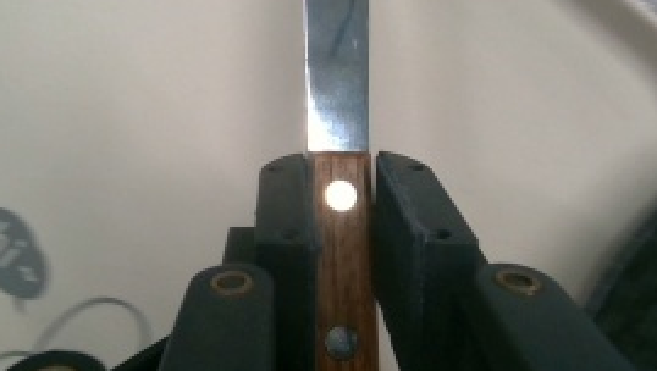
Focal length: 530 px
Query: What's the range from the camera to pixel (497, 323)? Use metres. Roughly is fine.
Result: 0.06 metres.
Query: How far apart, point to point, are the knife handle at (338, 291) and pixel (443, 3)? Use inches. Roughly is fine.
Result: Roughly 4 inches.
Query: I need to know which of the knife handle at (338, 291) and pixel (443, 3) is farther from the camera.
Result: Pixel (443, 3) lies farther out.
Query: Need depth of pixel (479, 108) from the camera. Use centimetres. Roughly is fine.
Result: 16 centimetres from the camera.
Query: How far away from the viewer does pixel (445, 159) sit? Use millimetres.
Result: 155 millimetres from the camera.
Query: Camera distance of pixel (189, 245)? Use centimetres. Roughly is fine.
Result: I'd estimate 15 centimetres.
